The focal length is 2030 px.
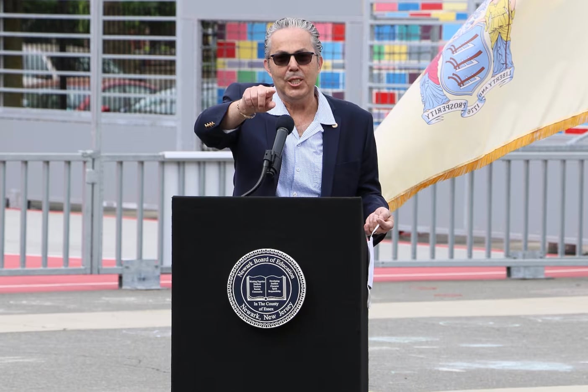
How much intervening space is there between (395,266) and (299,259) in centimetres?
1215

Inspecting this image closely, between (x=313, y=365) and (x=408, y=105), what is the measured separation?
13.0ft

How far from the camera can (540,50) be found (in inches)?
398

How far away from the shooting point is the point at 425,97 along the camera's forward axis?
10121 mm

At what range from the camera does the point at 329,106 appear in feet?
24.7

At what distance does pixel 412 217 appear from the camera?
19.5m

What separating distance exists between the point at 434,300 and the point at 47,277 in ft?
14.2

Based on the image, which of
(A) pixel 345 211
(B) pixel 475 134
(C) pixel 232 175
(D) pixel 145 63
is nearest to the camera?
(A) pixel 345 211

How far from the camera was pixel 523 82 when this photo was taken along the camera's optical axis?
1034cm

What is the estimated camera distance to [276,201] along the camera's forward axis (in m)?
6.24

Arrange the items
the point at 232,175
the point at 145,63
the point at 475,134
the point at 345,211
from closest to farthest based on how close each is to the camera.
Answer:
the point at 345,211
the point at 475,134
the point at 232,175
the point at 145,63

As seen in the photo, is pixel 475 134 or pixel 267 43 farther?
pixel 475 134

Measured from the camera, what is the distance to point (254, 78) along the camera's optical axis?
89.8 feet

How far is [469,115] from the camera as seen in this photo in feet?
33.9

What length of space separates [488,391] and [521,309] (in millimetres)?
4900

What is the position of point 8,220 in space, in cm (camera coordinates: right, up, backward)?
(-325, -28, -2306)

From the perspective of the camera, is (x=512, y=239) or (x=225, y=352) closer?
(x=225, y=352)

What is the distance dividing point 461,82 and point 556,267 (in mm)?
10328

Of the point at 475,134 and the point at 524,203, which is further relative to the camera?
the point at 524,203

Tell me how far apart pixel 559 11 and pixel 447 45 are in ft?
2.14

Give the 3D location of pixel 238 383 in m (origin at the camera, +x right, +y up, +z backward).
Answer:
(-0.18, -0.60, -6.45)

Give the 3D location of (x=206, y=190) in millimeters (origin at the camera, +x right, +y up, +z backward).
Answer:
(-780, 47, -18039)

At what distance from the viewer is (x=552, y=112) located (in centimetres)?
1043
